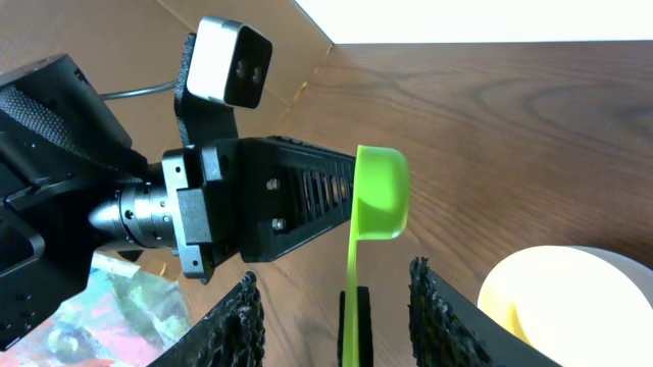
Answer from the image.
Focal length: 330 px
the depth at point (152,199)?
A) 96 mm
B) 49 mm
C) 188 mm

C)

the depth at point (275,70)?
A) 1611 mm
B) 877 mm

B)

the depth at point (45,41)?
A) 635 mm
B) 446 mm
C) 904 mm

A)

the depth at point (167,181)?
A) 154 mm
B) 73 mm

A)

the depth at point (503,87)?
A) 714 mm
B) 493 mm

B)

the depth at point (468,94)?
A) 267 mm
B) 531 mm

B)

